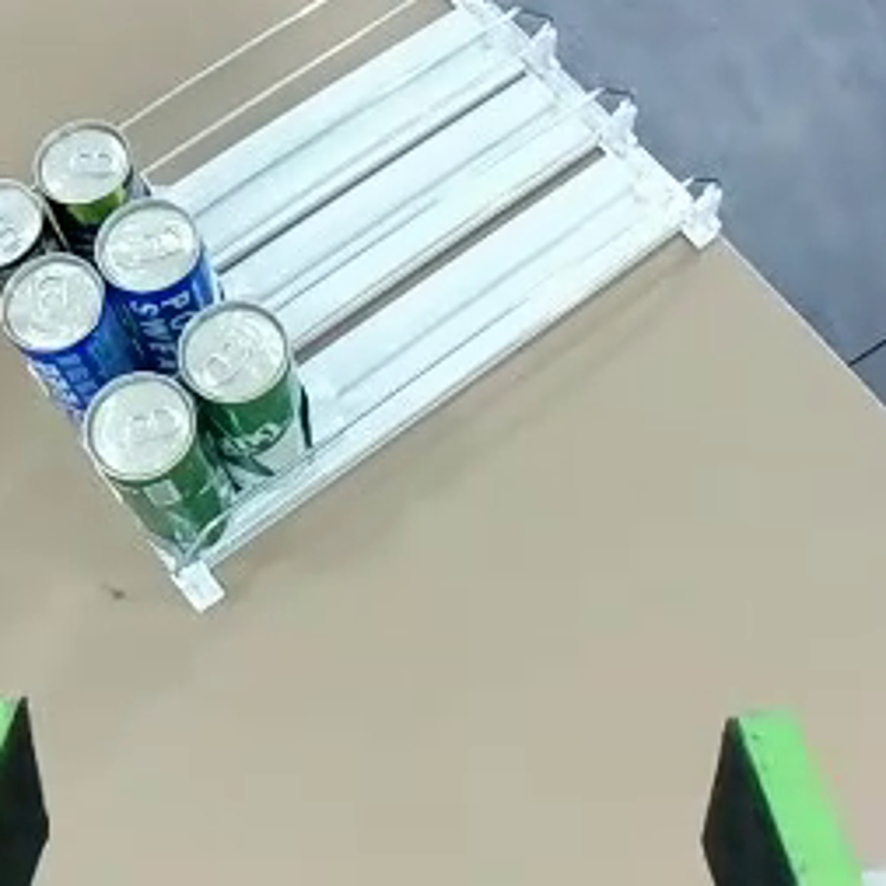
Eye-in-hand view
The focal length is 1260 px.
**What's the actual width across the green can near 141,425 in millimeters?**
About 44 mm

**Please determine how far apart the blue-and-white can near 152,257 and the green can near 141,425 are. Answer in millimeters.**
About 85 mm

